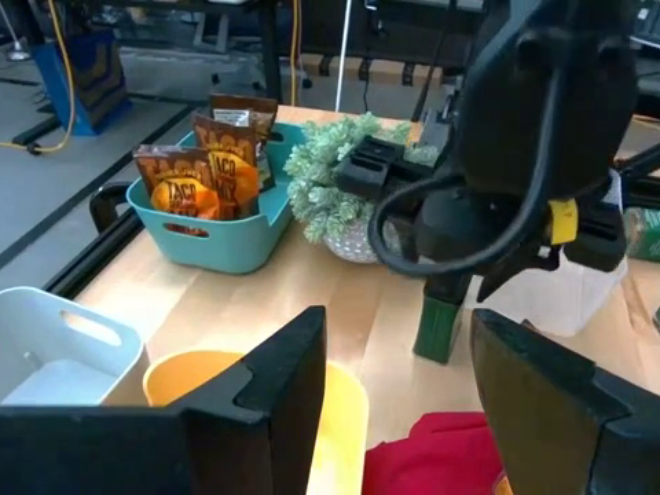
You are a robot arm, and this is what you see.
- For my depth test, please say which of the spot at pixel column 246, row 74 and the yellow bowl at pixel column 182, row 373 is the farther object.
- the spot at pixel column 246, row 74
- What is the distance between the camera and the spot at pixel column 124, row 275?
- 46.5 cm
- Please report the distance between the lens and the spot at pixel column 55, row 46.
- 236.1 cm
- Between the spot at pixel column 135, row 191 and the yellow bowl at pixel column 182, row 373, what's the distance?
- 22.0 cm
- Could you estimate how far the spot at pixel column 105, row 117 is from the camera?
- 272.2 cm
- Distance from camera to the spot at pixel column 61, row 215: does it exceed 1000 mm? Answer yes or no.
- yes
